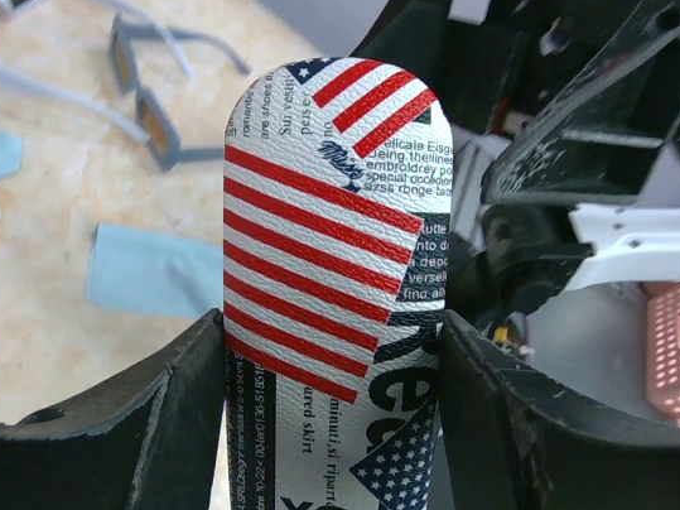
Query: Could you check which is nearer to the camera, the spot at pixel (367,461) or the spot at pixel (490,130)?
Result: The spot at pixel (367,461), by the look of it.
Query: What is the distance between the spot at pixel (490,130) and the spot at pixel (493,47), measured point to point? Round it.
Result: Best guess: 4 cm.
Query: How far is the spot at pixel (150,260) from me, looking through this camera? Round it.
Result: The camera is 37 cm from the spot at pixel (150,260).
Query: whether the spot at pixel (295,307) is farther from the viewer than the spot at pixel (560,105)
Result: Nope
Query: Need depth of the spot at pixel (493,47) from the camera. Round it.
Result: It's about 23 cm away.
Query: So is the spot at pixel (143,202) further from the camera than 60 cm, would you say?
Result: Nope
